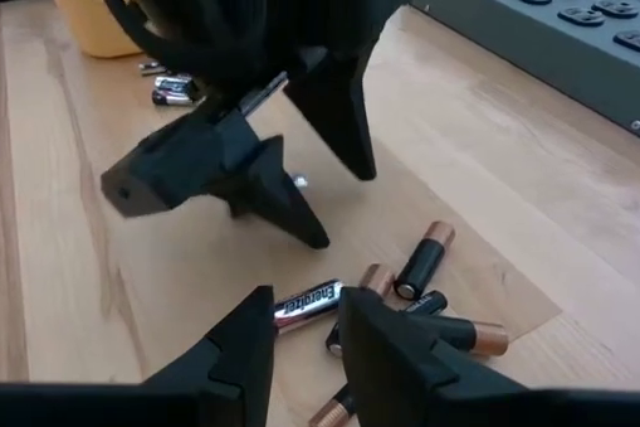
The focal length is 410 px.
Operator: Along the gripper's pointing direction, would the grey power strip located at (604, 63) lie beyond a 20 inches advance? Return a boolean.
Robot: false
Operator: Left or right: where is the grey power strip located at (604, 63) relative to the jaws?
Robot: right
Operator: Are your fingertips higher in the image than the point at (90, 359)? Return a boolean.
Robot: true
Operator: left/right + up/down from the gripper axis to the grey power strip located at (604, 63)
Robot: right 9.1 inches, then up 2.6 inches
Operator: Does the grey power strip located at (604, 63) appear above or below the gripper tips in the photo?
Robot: above
